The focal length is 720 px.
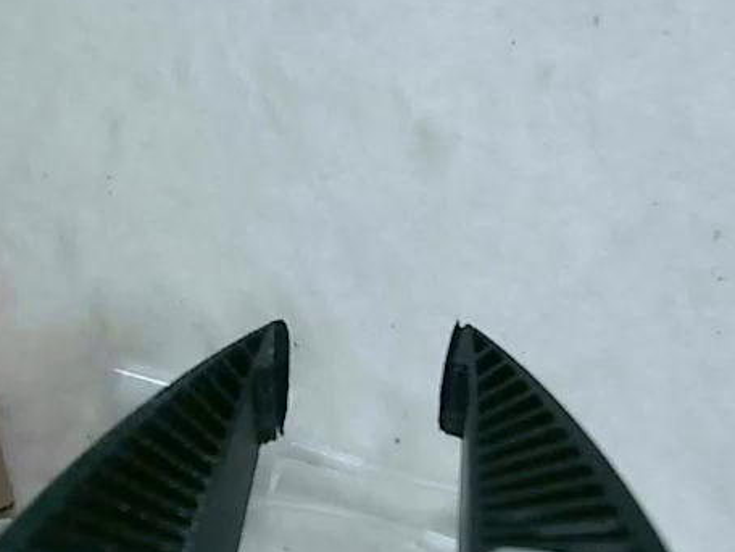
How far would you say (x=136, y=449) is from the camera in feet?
0.336

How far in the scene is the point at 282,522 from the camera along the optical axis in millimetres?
176

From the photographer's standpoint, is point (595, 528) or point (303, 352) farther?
point (303, 352)

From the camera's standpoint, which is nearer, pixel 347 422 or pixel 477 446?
pixel 477 446

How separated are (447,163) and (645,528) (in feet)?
0.394

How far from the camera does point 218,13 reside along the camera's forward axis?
0.199m

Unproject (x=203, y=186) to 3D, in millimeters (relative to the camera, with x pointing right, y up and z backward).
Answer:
(-43, 24, -190)

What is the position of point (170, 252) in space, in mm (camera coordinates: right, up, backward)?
(-51, 6, -187)

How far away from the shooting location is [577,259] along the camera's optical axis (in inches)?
7.44

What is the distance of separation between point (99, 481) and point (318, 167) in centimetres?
11.4

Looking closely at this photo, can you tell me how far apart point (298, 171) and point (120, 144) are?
0.160 feet

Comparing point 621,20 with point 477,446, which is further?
point 621,20

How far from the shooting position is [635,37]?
0.200 m

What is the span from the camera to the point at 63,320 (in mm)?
183

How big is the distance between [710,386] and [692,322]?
0.053 ft

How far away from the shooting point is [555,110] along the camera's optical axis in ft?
0.643

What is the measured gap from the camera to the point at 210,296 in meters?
0.185

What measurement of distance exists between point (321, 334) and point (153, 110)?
76 millimetres

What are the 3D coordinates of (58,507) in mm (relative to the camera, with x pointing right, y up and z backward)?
(-39, -29, -91)

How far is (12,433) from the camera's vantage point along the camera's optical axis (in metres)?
0.178

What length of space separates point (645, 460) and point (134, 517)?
5.20 inches
